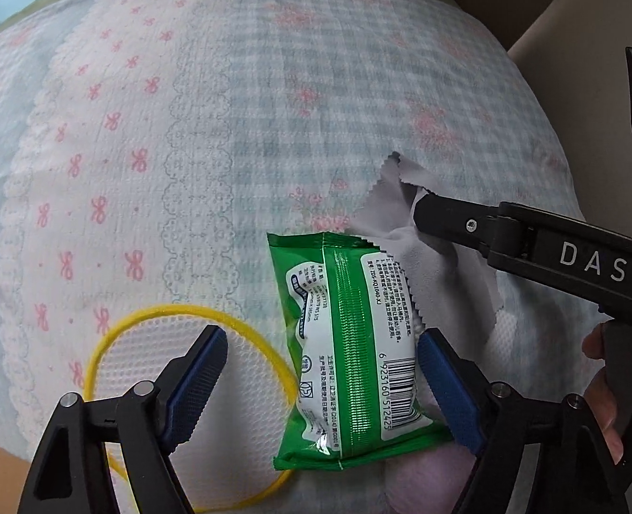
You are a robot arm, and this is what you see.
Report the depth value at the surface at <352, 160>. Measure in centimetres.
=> Somewhere near 21.0 centimetres.
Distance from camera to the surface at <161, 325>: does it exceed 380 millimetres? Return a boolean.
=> False
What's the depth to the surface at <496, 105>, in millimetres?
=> It's roughly 292 millimetres from the lens.
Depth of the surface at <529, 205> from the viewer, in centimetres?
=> Somewhere near 25.1 centimetres.
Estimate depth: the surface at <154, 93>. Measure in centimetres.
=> About 18.9 centimetres.
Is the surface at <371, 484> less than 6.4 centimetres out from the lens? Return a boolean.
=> False
